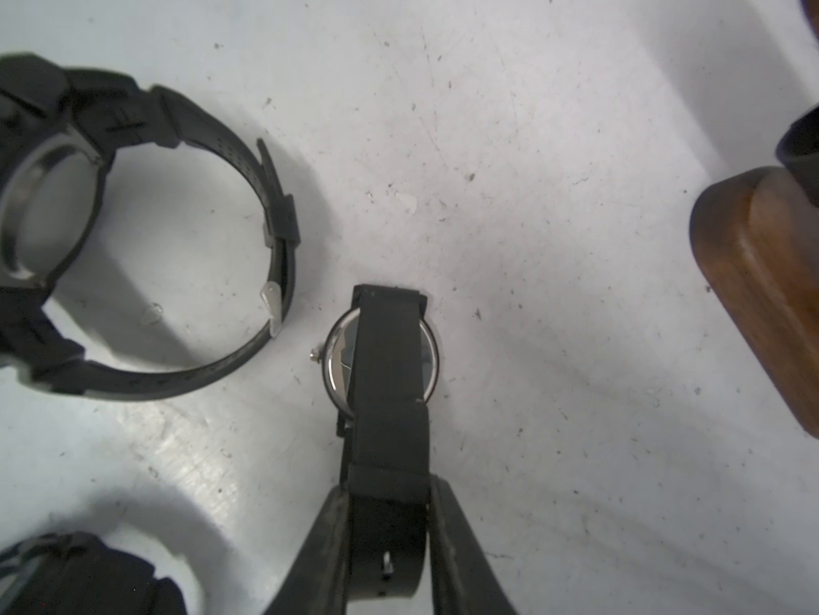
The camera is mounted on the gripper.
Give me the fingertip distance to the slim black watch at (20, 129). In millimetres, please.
114
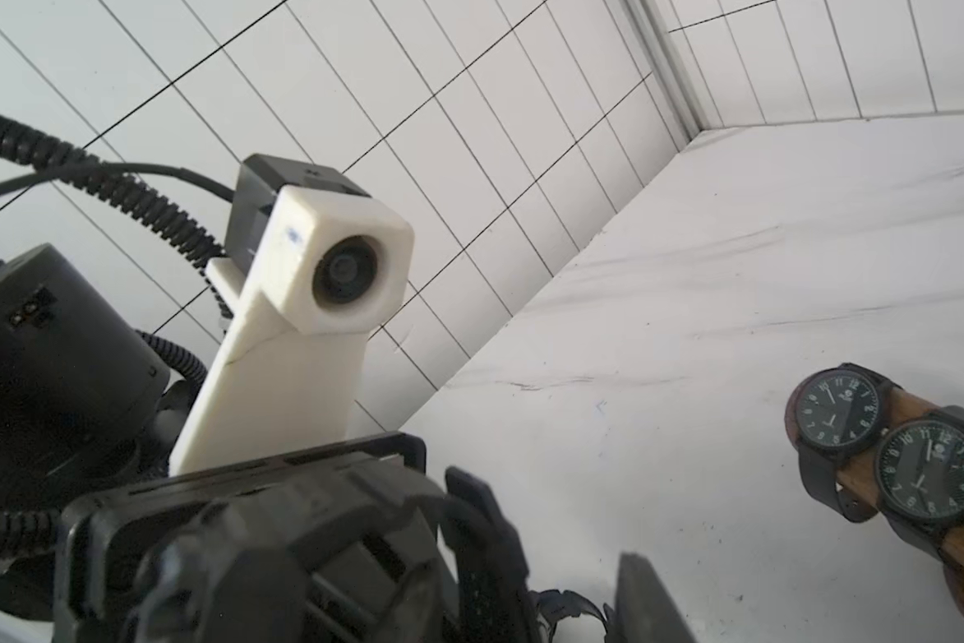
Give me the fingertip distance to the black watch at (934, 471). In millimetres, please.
213
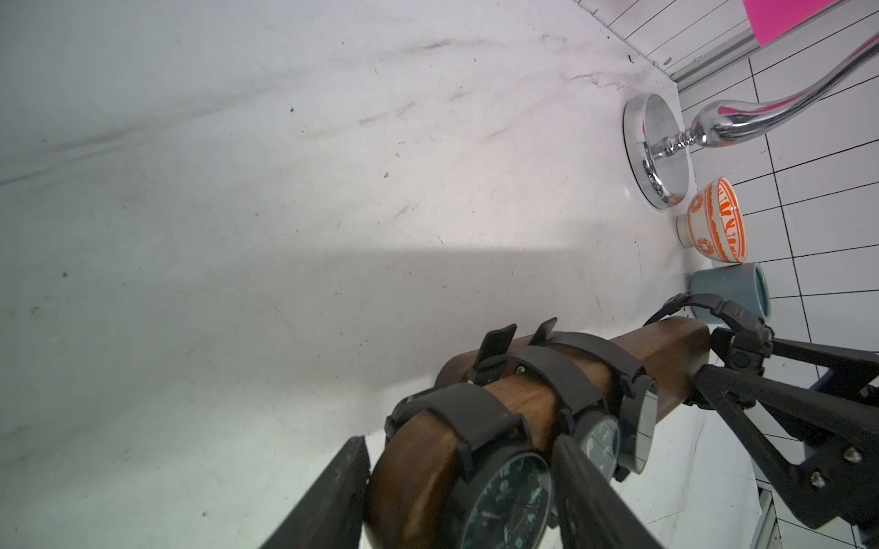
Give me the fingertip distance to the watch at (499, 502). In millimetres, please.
21
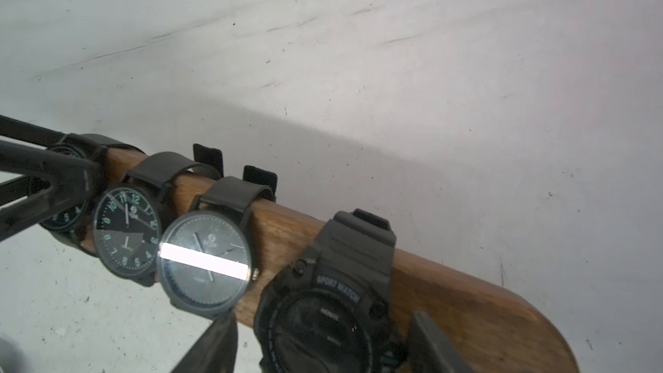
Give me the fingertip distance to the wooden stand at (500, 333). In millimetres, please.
64
